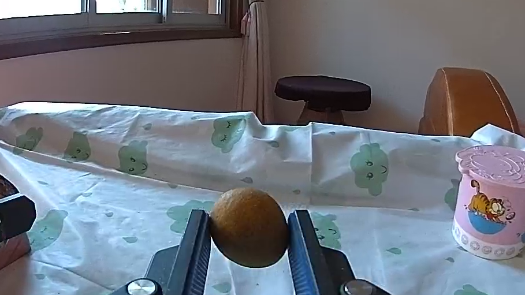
Estimate the round brown fruit's real width, not how big it looks in the image. -> 0.025 m
How far is the round brown fruit from where the picture was taken? -> 0.111 m
Estimate the distance between the camera and the pink cartoon cup. -> 0.237 m
I'm wondering how far the round brown fruit at 249,232 is from the pink cartoon cup at 502,183. -> 0.249 m
